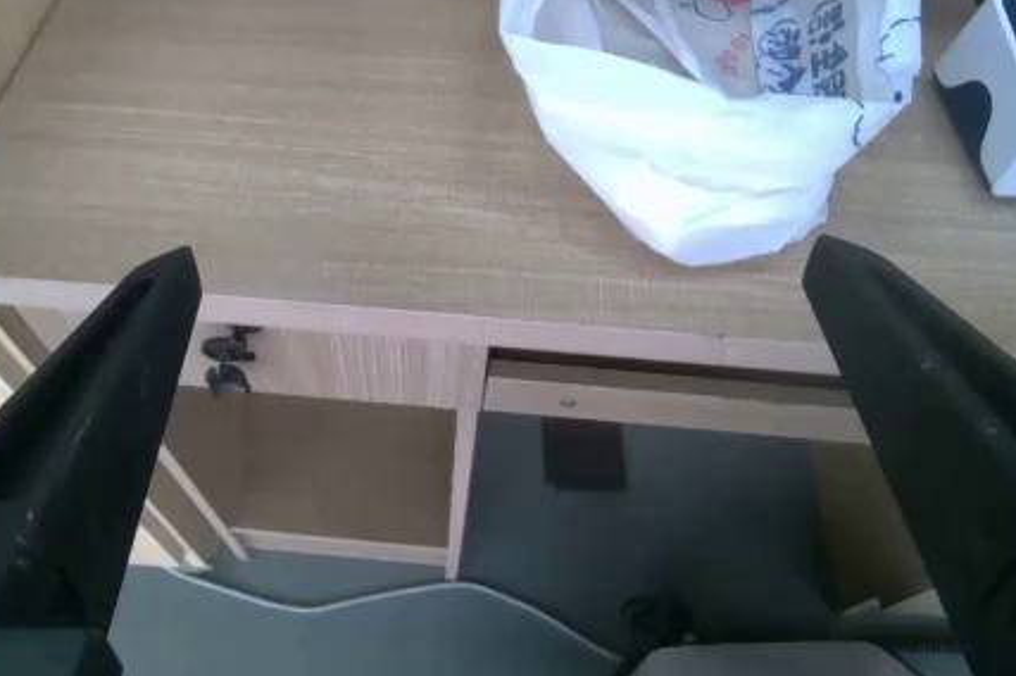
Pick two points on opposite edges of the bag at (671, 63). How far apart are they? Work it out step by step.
True size: about 21.9 cm
Endpoints: (515, 63), (919, 63)
Size in the image = 919 - 515 = 404 px
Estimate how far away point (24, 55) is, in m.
0.510
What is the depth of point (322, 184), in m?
0.453
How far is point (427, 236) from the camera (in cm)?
43.4
